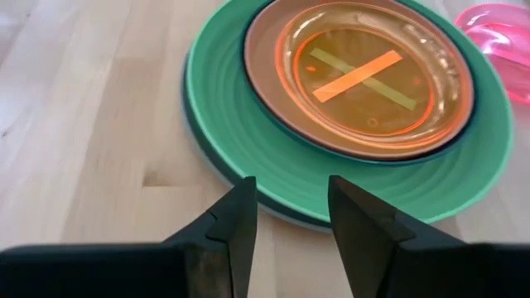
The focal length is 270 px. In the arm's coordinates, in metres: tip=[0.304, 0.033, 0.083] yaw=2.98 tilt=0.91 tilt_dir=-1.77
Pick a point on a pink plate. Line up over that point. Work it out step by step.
Pink plate: pixel (505, 33)
Spot straight below the gripper: (273, 243)
Offset right in the picture ≈ 0.282 m
Offset up in the picture ≈ 0.245 m
Picture right, in the arm's axes = (cos(yaw), sin(yaw)) = (cos(2.98), sin(2.98)) = (-0.987, 0.161)
Picture up, in the arm's axes = (-sin(yaw), cos(yaw)) = (-0.161, -0.987)
Move = offset right × picture right + offset up × picture up = 0.282 × (-0.987, 0.161) + 0.245 × (-0.161, -0.987) = (-0.318, -0.196) m
New position = tip + move = (0.304, 0.033) + (-0.318, -0.196) = (-0.014, -0.163) m
Length of the move = √((-0.318)² + (-0.196)²) = 0.374 m
Lined up before moving (within 0.02 m)? 0.374 ≥ 0.02, so no
